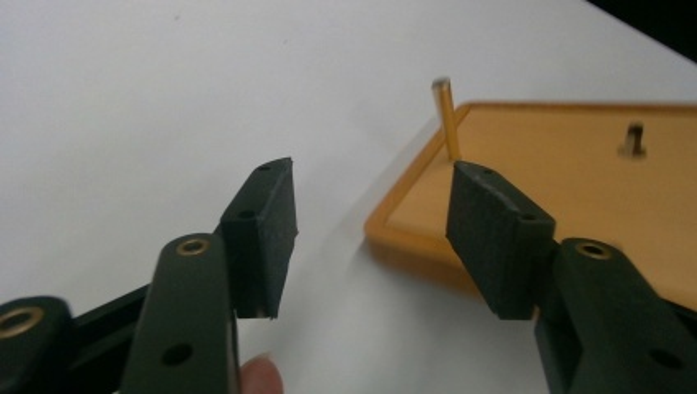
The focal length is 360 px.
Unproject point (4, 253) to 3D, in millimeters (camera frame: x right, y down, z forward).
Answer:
(-128, 21, 132)

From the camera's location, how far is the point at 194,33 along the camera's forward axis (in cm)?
21.4

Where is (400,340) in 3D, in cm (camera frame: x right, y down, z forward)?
(2.2, 6.0, 14.9)

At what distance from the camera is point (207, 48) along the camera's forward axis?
0.689ft

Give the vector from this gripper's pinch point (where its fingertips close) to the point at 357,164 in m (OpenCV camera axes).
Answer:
(0.000, -0.013, 0.084)

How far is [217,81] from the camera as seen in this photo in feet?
0.653

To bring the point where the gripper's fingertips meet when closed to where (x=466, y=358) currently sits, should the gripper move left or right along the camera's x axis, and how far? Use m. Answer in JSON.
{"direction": "right", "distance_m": 0.046}

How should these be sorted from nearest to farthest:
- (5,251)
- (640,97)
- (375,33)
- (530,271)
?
1. (530,271)
2. (5,251)
3. (375,33)
4. (640,97)

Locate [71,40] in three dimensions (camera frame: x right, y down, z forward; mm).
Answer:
(-149, -85, 190)

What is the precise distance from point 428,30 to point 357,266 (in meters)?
0.204

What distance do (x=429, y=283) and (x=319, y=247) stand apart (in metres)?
0.054

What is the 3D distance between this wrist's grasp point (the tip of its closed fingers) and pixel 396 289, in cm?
7.3

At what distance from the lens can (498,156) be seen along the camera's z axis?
0.178m

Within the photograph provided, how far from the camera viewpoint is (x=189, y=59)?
0.202 m

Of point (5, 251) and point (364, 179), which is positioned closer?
point (5, 251)

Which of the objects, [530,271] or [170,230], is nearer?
[530,271]

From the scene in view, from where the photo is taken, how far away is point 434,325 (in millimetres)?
156

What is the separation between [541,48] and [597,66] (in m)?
0.053

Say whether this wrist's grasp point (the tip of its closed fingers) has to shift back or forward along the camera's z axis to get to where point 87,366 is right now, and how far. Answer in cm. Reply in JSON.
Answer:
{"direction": "back", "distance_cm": 4.8}

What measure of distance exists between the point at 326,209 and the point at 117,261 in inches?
3.51

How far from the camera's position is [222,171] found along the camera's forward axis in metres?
0.171

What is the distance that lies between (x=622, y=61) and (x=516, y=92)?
145mm

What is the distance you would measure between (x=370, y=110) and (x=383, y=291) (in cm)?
10.9

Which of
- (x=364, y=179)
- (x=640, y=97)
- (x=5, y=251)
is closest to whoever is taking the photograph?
(x=5, y=251)

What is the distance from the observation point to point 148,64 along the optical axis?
193mm

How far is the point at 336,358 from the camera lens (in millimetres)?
140
